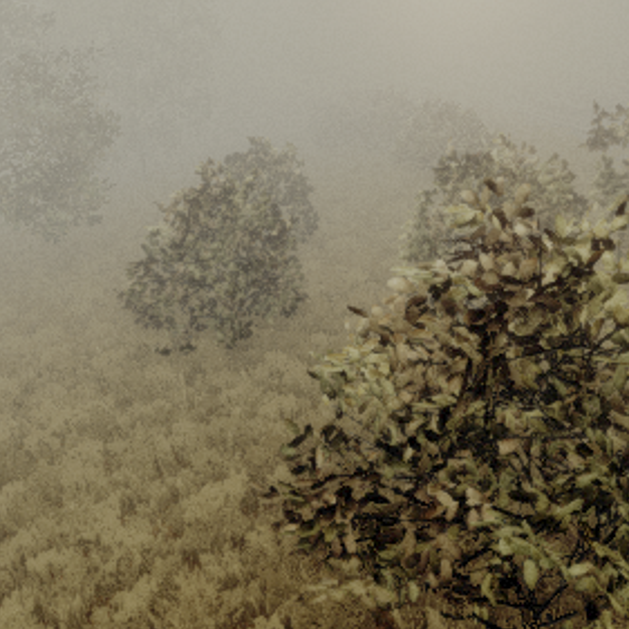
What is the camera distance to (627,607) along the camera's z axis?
16.8ft

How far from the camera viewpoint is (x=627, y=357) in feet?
16.8

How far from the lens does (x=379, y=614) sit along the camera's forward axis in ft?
25.0

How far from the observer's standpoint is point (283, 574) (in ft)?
24.6

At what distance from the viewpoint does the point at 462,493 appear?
5893 mm

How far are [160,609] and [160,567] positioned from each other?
77 centimetres

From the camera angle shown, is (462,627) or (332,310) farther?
(332,310)

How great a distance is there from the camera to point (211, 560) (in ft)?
27.5

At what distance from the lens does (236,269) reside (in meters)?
12.8

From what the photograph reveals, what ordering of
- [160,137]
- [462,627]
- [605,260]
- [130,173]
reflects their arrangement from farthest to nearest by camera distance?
1. [130,173]
2. [160,137]
3. [462,627]
4. [605,260]

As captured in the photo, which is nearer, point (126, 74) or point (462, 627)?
point (462, 627)

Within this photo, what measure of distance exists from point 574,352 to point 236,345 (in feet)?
29.4

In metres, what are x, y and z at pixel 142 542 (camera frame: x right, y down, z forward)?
(-1.96, 2.43, 8.34)

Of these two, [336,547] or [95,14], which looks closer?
[336,547]

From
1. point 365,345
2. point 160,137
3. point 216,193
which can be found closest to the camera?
point 365,345

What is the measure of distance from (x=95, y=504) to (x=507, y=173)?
787 centimetres

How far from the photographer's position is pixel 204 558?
836 cm

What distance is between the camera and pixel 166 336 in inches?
597

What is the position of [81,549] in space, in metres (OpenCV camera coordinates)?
(-2.73, 2.64, 8.62)

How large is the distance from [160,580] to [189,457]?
2.91 m

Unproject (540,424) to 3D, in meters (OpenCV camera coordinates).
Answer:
(1.53, 0.70, 5.70)
